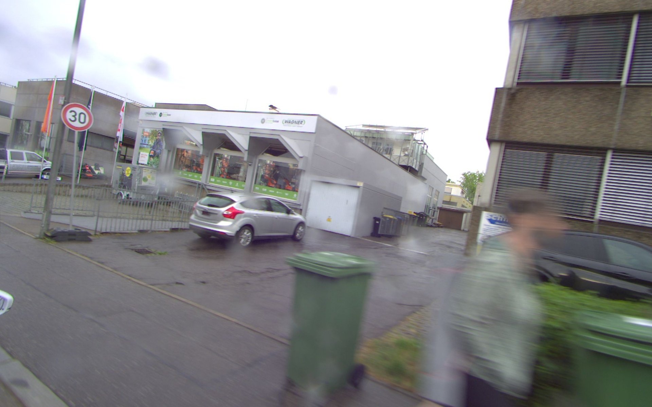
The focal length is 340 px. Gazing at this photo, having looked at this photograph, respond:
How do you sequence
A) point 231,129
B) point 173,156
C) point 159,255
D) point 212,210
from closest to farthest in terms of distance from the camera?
point 159,255 < point 212,210 < point 231,129 < point 173,156

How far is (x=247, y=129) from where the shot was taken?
1851cm

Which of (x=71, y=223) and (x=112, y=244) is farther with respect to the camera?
(x=71, y=223)

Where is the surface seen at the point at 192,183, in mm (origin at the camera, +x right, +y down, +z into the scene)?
(-8283, -1726, 20487)

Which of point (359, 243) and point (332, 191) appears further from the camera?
point (332, 191)

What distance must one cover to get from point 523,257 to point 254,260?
7.20 metres

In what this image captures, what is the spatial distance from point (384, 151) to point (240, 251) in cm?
2680

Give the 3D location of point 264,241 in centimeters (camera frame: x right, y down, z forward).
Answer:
(-202, 90, 1068)

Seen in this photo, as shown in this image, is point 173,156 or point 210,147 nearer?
point 210,147

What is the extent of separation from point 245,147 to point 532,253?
17708mm

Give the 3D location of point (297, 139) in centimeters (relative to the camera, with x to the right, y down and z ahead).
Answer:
(-152, -356, 1685)

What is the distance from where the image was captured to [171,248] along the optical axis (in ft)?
28.4

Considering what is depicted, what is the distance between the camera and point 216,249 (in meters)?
9.01

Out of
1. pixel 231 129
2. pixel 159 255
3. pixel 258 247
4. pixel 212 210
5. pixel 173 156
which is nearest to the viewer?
pixel 159 255

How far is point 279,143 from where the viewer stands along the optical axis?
16880mm

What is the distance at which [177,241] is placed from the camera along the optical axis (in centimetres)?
931

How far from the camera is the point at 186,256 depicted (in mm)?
7978

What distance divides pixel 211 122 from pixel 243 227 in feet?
42.4

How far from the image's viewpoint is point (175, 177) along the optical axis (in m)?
21.0

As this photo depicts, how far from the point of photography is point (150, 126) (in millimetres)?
23034

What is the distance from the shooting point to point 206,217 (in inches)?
358

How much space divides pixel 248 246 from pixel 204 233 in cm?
125

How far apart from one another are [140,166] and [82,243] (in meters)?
17.5
